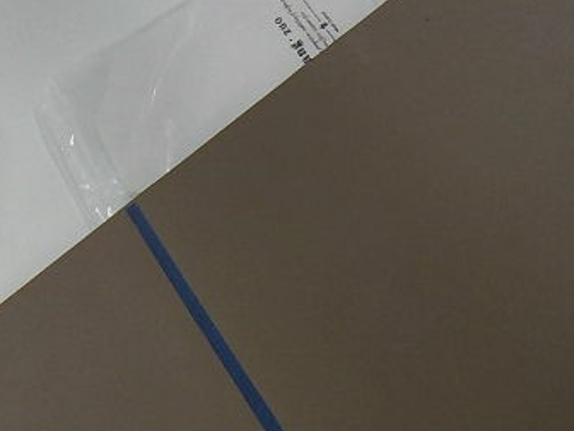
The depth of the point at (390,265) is 53.3 centimetres.
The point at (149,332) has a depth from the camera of 57.9 centimetres.
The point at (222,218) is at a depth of 60.1 centimetres.
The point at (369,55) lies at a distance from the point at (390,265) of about 17.8 centimetres.
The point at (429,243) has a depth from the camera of 53.0 centimetres.
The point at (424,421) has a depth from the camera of 47.6 centimetres.
